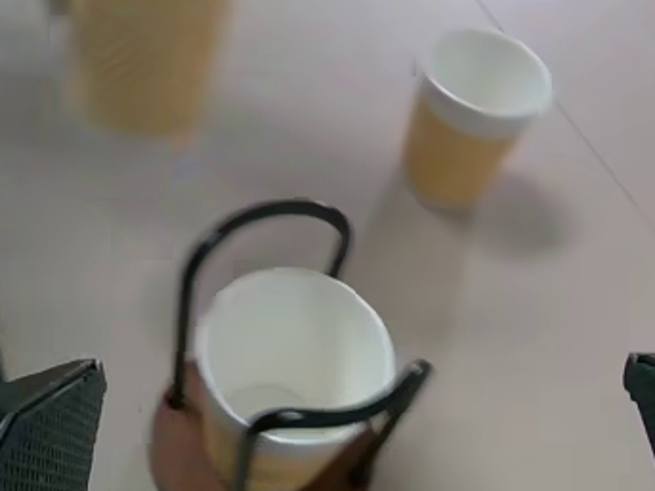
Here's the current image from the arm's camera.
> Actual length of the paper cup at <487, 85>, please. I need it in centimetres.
9.9 cm
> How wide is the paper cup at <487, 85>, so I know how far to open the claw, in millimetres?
65 mm
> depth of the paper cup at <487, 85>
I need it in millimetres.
445 mm
